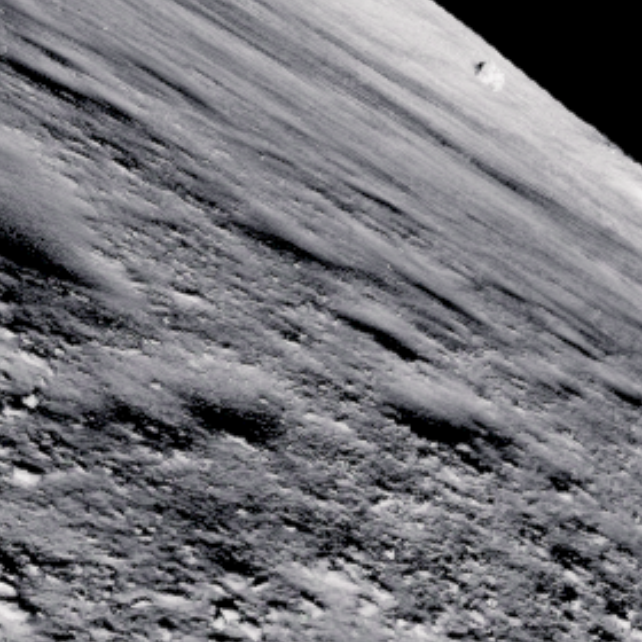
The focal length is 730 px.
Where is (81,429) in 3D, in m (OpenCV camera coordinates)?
(-0.75, 0.36, 2.47)

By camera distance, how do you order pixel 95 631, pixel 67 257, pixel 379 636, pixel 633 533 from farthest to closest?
pixel 633 533 > pixel 67 257 > pixel 379 636 > pixel 95 631

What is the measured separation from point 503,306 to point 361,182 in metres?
3.06

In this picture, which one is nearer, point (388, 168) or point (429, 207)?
point (429, 207)

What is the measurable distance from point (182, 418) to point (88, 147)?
293cm

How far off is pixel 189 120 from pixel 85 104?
5.33ft

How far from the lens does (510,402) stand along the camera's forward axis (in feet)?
16.4

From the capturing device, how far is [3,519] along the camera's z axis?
6.50ft

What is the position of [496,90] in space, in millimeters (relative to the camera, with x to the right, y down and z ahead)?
(19496, -24635, 81157)

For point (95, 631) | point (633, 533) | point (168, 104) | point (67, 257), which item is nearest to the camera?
point (95, 631)

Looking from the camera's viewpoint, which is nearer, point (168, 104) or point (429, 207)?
point (168, 104)

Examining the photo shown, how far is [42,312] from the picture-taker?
119 inches

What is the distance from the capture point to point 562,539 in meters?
3.45

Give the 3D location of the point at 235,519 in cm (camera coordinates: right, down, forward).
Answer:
(-27, 66, 241)

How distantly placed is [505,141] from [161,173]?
199 feet

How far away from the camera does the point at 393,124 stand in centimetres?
2280

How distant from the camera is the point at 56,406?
2.52m

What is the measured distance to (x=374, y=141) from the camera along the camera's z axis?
1570 centimetres

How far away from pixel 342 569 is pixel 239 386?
1079mm

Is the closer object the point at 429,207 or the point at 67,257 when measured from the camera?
the point at 67,257

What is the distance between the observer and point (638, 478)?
497 cm

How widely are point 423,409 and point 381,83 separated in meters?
41.1

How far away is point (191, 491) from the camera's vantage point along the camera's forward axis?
244cm
